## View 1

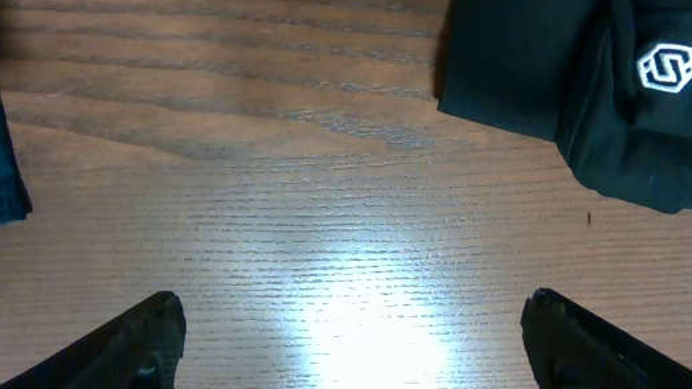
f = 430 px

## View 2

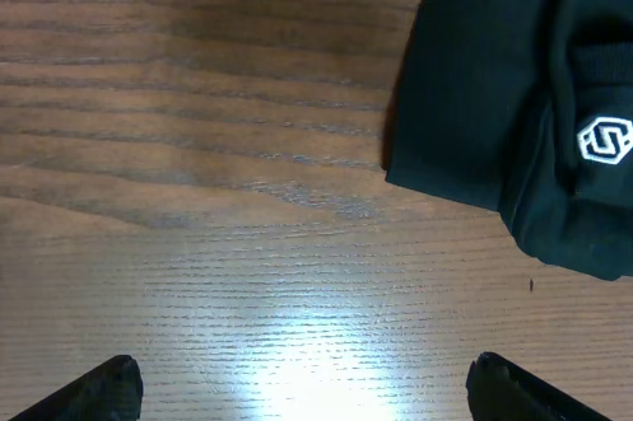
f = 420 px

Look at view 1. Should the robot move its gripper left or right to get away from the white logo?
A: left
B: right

A

